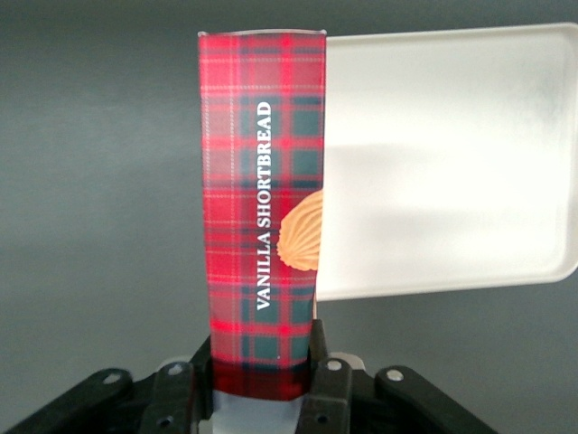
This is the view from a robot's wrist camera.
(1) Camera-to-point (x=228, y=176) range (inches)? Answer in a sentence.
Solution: Seen from the camera, point (x=228, y=176) lies at a depth of 4.6 inches.
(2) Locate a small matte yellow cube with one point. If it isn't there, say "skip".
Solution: skip
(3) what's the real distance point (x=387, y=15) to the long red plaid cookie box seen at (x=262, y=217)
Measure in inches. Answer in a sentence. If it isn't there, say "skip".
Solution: As the crow flies, point (x=387, y=15) to the long red plaid cookie box seen at (x=262, y=217) is 12.8 inches.
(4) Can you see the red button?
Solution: Nope
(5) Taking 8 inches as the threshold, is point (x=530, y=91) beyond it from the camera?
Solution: Yep
